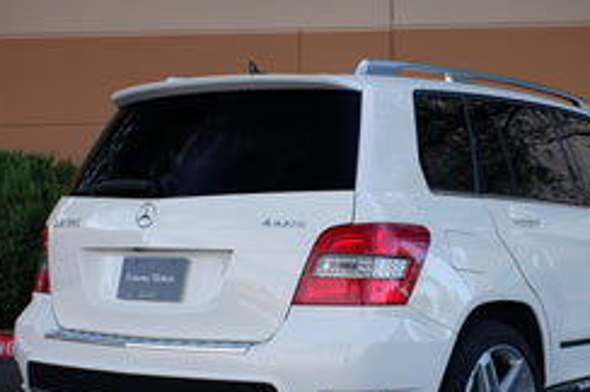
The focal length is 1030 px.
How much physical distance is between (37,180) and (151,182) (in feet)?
19.3

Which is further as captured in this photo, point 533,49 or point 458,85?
point 533,49

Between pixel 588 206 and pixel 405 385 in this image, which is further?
pixel 588 206

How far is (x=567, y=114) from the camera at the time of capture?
16.6ft

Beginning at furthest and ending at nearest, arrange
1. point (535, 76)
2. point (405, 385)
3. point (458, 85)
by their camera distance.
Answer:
1. point (535, 76)
2. point (458, 85)
3. point (405, 385)

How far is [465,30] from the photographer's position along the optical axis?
11850mm

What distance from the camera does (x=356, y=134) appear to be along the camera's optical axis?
3752 millimetres

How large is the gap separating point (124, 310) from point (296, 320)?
28.8 inches

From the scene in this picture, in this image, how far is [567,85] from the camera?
11.5 meters

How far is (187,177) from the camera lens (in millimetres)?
3970

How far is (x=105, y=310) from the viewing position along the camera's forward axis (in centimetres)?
399

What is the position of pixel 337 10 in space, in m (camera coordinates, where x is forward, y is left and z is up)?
(12.13, -0.51, 2.14)

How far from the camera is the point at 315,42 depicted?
12.1m

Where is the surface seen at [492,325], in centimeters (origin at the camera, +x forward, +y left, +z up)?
(396, -77, -51)

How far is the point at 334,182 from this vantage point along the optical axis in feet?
12.1

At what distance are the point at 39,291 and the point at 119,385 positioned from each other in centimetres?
74

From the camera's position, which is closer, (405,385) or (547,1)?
(405,385)

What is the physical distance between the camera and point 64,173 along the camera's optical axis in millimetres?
9810

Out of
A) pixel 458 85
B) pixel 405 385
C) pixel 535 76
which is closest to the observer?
pixel 405 385

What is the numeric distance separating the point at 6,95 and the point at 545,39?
20.7 feet

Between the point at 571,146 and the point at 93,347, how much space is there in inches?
96.8

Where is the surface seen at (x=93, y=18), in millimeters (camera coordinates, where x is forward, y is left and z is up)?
(12556, 2304, 2048)

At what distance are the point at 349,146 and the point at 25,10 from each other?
384 inches
